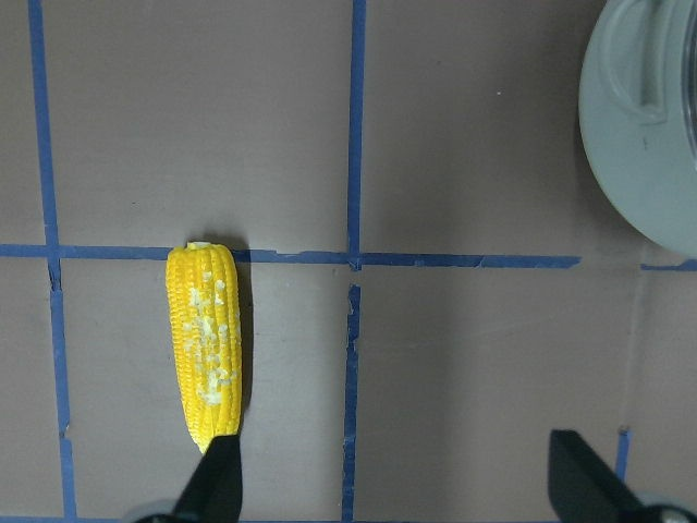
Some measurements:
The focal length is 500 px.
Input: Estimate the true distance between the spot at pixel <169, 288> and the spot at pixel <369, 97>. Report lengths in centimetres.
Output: The vector from the spot at pixel <169, 288> to the spot at pixel <369, 97> has a length of 20.8 centimetres.
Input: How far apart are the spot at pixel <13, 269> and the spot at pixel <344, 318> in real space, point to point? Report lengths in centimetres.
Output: The spot at pixel <13, 269> and the spot at pixel <344, 318> are 26.7 centimetres apart.
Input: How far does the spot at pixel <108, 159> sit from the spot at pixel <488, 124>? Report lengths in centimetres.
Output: The spot at pixel <108, 159> lies at a distance from the spot at pixel <488, 124> of about 29.5 centimetres.
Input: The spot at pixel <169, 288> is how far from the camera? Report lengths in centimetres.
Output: The spot at pixel <169, 288> lies at roughly 37.2 centimetres from the camera.
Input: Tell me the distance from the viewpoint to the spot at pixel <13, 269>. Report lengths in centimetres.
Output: From the lens, the spot at pixel <13, 269> is about 40.1 centimetres away.
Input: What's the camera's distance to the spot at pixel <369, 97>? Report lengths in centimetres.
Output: Measured from the camera, the spot at pixel <369, 97> is 38.6 centimetres away.
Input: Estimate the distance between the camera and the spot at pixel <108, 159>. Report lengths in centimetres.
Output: Measured from the camera, the spot at pixel <108, 159> is 38.9 centimetres away.
